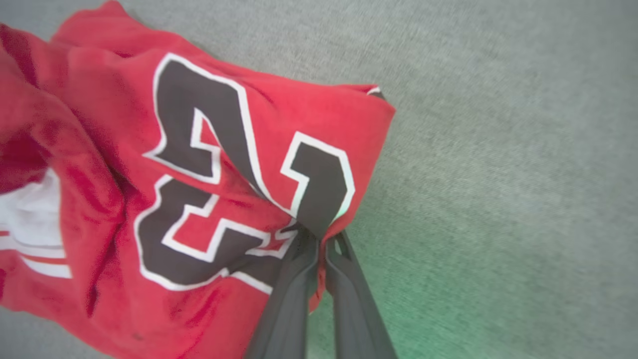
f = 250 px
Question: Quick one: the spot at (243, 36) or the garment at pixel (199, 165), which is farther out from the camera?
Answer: As for the garment at pixel (199, 165) and the spot at (243, 36), the farther away is the spot at (243, 36).

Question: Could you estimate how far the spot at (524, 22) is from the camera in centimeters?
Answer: The spot at (524, 22) sits 13.2 cm from the camera.

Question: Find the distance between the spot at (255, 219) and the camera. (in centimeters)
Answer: From where the picture was taken, the spot at (255, 219) is about 9.4 cm away.

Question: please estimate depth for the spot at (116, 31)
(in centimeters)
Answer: From the lens, the spot at (116, 31) is about 12.9 cm away.

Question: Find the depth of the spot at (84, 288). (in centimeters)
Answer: The spot at (84, 288) has a depth from the camera of 9.9 cm.

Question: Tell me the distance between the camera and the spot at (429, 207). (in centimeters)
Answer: From the lens, the spot at (429, 207) is about 11.3 cm away.

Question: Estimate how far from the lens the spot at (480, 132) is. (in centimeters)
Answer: From the lens, the spot at (480, 132) is about 11.8 cm away.

